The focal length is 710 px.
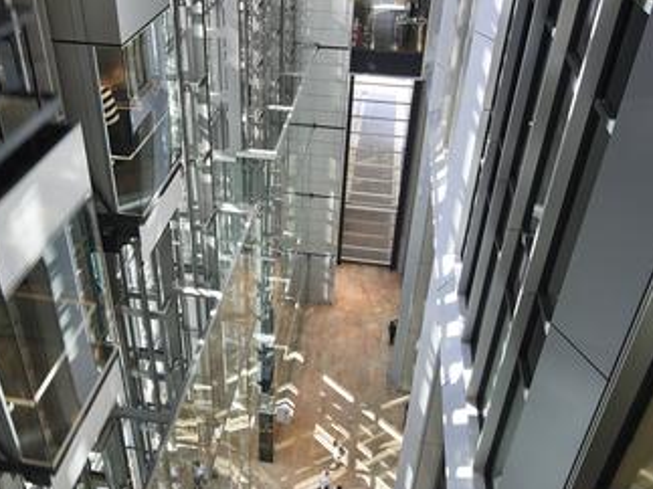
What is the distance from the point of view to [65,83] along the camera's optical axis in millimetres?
5190

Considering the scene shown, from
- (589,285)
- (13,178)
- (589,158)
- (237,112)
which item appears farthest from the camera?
(237,112)

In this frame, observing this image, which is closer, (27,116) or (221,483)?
(27,116)

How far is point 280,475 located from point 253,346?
3.65 m

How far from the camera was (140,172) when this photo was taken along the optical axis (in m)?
6.56

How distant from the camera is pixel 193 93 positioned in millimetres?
8461

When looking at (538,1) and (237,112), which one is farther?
(237,112)

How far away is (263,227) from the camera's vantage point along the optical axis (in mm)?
13981

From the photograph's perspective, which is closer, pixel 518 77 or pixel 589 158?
pixel 589 158

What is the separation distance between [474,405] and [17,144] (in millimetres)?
7028

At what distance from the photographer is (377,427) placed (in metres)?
17.8

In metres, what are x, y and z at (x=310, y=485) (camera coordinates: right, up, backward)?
(-0.39, -5.42, -16.27)

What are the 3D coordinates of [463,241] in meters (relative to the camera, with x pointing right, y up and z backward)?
(2.16, 0.06, -11.54)

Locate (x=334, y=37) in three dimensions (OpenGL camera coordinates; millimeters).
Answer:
(180, 5180, -17750)

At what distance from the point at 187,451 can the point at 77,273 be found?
5.91m

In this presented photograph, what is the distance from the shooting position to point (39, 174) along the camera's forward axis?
4053mm

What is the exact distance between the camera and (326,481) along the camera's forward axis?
16.2 meters

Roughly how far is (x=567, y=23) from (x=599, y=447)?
4063mm

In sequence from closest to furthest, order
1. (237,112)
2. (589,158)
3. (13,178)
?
(13,178)
(589,158)
(237,112)

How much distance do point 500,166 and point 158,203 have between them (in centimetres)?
452

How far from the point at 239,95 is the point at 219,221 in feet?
6.93

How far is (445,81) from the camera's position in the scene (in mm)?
15311

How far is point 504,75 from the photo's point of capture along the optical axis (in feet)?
31.0
